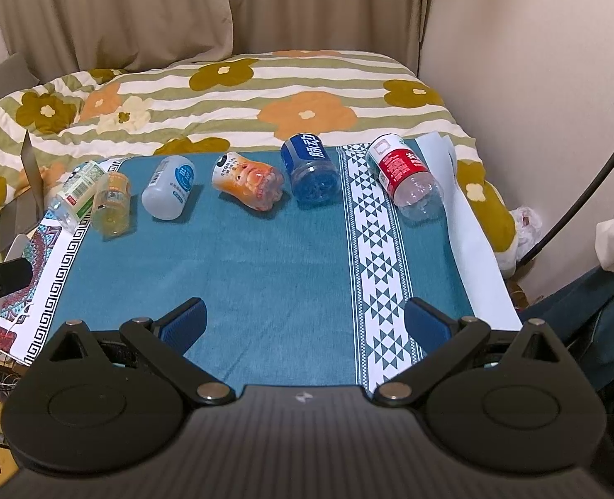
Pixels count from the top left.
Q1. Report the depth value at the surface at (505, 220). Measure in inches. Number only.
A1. 21.7

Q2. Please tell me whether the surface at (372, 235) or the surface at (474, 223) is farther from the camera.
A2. surface at (372, 235)

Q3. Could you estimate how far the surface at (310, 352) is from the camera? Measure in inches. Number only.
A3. 11.7

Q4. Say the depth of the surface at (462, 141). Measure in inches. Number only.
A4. 28.0

